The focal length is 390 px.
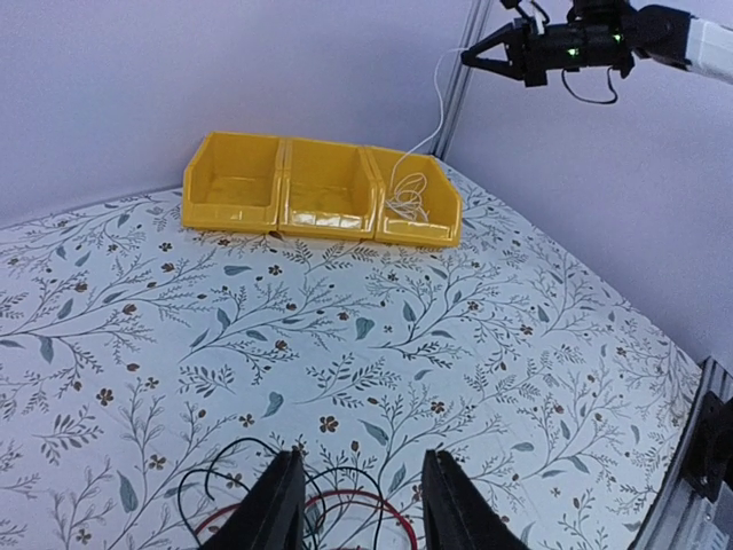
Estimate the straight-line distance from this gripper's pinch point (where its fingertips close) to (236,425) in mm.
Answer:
236

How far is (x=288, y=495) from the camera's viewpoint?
7.6cm

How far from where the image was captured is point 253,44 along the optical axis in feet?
1.65

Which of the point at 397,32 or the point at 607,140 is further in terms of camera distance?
the point at 397,32

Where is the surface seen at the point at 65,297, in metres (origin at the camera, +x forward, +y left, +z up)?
(0.340, 0.323, -0.030)

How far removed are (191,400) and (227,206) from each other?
241 millimetres

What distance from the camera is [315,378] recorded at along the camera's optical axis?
345mm

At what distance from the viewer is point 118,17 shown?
1.185 ft

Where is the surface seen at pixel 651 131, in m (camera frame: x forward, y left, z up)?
(0.499, -0.478, 0.229)

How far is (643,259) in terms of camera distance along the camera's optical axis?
563 millimetres

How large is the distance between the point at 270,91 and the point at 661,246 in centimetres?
70.2

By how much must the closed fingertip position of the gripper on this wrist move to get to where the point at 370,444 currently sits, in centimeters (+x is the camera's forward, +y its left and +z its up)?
(21.0, -0.6, -9.4)

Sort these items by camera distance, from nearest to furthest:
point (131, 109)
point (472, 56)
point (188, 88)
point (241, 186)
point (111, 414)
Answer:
point (111, 414), point (472, 56), point (131, 109), point (188, 88), point (241, 186)

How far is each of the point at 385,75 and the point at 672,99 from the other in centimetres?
51.9

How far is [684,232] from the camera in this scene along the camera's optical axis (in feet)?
1.61

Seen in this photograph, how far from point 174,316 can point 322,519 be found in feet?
0.79

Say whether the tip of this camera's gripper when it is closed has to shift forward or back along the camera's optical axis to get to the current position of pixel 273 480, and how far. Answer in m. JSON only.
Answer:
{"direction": "back", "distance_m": 0.018}

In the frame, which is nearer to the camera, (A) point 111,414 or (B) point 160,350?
(A) point 111,414

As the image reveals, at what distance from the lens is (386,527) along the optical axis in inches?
9.81

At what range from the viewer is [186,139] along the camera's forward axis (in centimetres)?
53.7

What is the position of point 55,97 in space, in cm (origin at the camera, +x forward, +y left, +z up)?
(37.0, 40.6, 22.6)

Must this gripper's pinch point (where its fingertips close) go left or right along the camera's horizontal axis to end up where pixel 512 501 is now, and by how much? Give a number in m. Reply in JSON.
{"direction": "right", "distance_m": 0.128}

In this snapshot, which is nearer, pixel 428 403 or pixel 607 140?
pixel 428 403

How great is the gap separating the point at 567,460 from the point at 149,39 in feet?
2.30

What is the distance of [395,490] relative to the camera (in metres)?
0.28

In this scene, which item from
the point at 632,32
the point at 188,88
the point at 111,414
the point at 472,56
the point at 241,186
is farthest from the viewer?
the point at 241,186

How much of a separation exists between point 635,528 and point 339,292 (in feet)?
1.35
